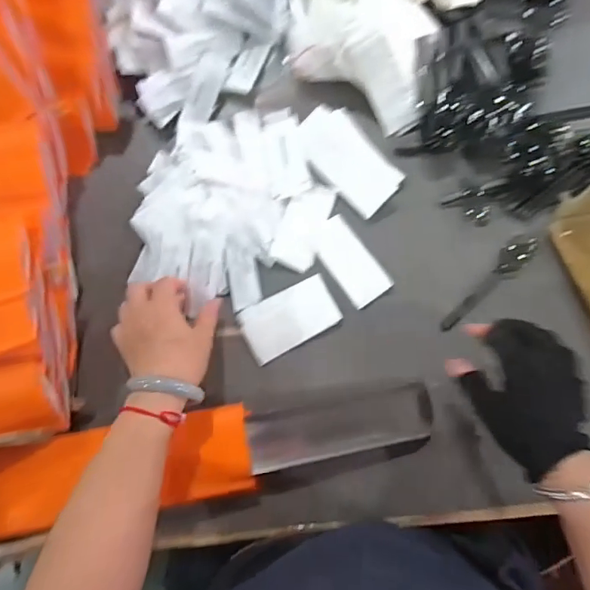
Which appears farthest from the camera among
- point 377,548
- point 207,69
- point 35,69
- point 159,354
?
point 207,69

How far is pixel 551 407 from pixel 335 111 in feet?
1.209

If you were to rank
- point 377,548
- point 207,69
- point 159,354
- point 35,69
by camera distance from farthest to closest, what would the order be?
1. point 207,69
2. point 35,69
3. point 159,354
4. point 377,548

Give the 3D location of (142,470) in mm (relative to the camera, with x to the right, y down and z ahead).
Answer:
(-121, 140, 376)

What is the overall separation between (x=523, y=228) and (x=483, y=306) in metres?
0.096

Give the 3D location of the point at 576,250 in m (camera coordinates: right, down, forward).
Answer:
(0.285, -0.045, 0.493)

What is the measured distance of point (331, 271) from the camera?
0.511 metres

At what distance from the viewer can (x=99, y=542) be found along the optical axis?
13.22 inches

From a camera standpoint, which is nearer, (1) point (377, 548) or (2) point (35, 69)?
(1) point (377, 548)

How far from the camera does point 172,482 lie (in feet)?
1.429

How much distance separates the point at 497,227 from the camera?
507 mm

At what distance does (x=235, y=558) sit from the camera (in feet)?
1.495

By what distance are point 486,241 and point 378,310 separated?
13.2 centimetres

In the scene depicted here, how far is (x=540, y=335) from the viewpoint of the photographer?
415mm

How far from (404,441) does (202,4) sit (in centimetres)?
50.7

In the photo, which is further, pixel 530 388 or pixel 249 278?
pixel 249 278

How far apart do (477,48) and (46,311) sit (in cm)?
52.2

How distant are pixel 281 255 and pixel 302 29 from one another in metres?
0.234

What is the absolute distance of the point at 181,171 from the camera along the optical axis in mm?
517

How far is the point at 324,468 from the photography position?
472mm

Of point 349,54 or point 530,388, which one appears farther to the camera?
point 349,54

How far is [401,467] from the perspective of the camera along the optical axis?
47.8 centimetres

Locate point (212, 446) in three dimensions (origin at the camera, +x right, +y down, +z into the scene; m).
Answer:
(-0.079, 0.145, 0.455)
